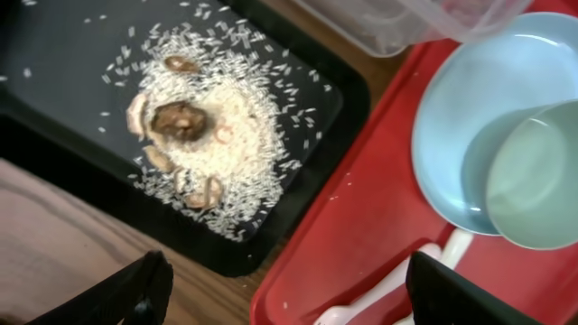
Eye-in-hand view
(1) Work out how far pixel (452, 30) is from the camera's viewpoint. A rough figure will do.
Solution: Roughly 5 inches.
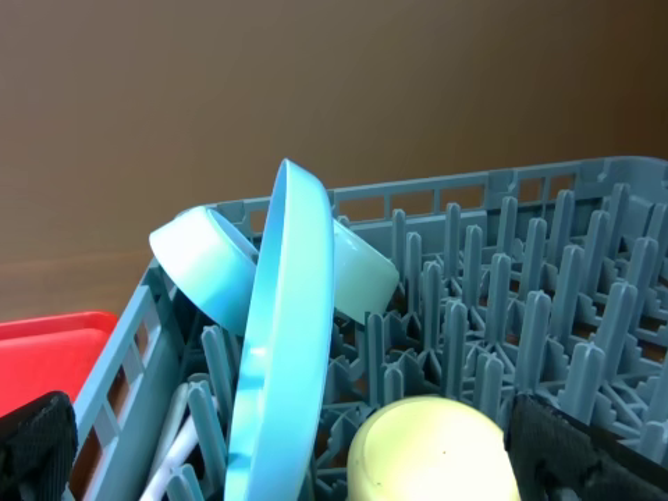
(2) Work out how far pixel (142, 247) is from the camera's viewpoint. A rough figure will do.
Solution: Roughly 24 inches.
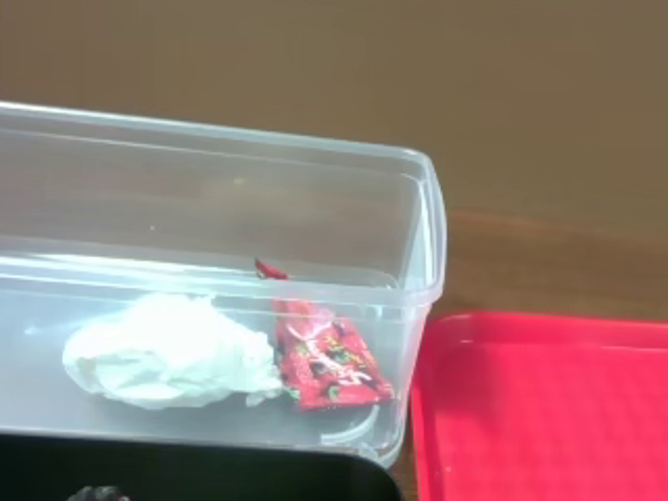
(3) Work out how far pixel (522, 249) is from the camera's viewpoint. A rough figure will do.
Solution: Roughly 21 inches.
